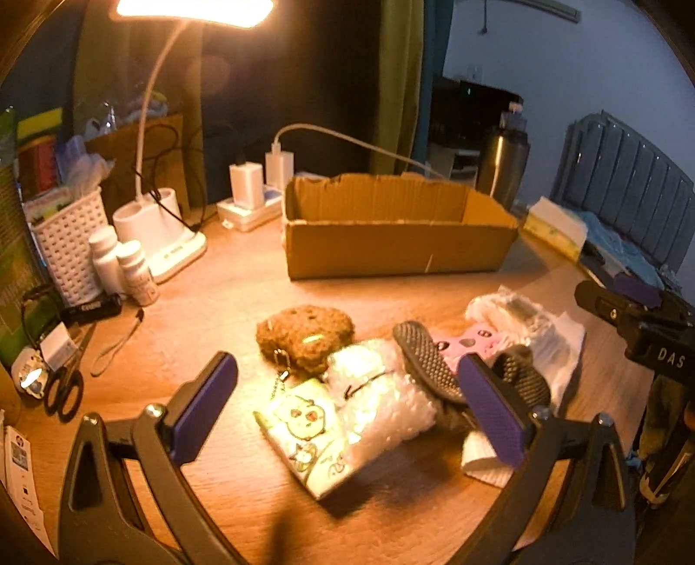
Assess if the open cardboard box located at (391, 243) is at a larger distance from the camera than pixel (326, 419).
(A) Yes (B) No
(A)
The brown knitted pouch located at (306, 332) vs pixel (408, 381): is the first one farther from the camera?
(A) No (B) Yes
(B)
Estimate the distance from the camera to the cartoon tissue pack located at (311, 434).
(A) 35.9 cm (B) 12.5 cm (C) 21.2 cm (D) 7.4 cm
(B)
Camera distance of pixel (194, 224)?
(A) 32.8 cm (B) 132.7 cm (C) 65.9 cm
(A)
